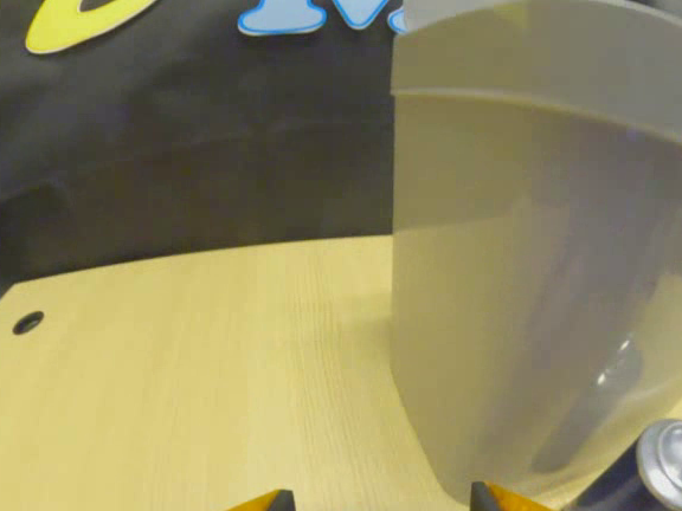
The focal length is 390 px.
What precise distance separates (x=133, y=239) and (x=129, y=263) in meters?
0.045

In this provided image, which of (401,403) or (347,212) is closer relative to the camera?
(401,403)

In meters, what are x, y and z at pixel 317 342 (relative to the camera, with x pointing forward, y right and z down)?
(0.356, -0.023, 0.094)

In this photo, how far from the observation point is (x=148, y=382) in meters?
0.307

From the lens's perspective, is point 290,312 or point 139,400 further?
point 290,312

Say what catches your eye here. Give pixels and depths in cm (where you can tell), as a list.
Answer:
- wooden table (143,393): 29.5 cm
- can (650,482)

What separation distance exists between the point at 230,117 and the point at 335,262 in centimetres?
26.1

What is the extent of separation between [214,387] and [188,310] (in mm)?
144

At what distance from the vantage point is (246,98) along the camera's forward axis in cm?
44.0

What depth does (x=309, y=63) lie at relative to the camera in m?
0.412

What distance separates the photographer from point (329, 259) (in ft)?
1.645

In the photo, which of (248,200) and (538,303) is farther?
(248,200)

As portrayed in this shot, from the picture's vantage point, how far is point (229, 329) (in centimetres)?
38.2

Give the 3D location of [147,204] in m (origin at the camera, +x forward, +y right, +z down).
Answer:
(0.490, -0.274, -0.095)

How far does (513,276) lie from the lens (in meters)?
0.116

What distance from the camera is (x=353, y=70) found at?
16.12 inches

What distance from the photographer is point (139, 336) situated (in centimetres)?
37.5

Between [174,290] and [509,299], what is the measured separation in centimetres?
43.4
